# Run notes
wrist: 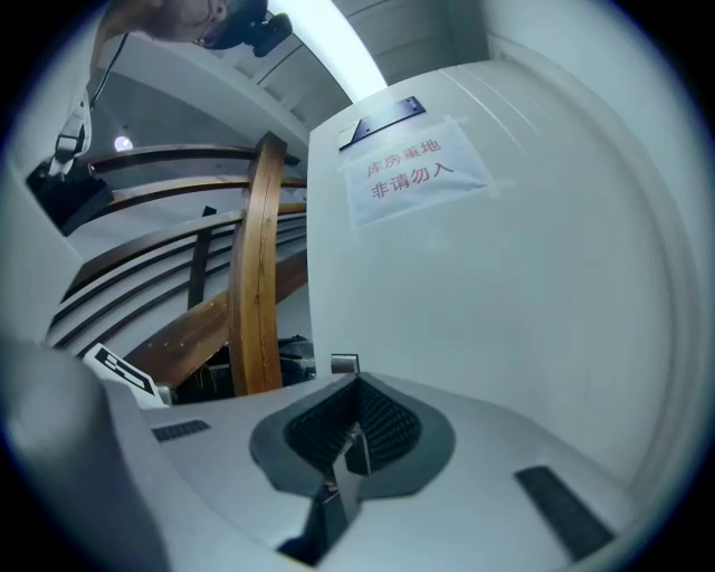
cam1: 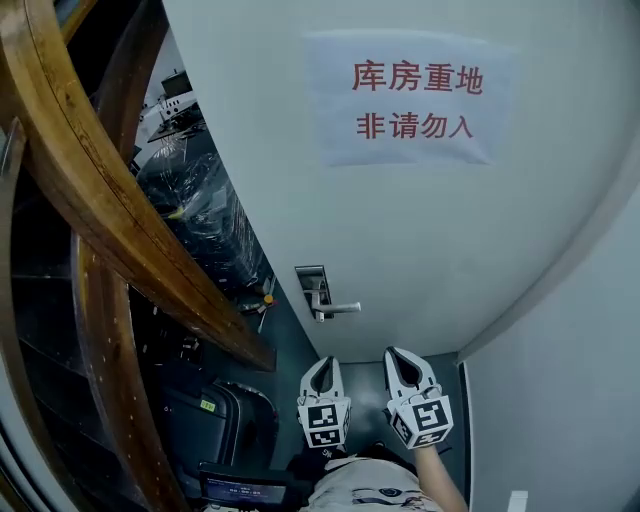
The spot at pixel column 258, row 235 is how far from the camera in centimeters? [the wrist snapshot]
61.0 cm
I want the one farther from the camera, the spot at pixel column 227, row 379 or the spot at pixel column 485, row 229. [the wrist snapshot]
the spot at pixel column 227, row 379
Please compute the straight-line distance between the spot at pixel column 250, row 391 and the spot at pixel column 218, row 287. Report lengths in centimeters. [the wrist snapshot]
156.3 cm
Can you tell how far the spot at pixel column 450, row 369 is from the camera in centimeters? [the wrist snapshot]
24.2 cm
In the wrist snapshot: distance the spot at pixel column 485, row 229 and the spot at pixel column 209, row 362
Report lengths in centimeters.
128.9 cm
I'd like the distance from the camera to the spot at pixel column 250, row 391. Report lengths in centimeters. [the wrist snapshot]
45.8 cm
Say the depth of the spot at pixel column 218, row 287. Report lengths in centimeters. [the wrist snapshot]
148.9 cm
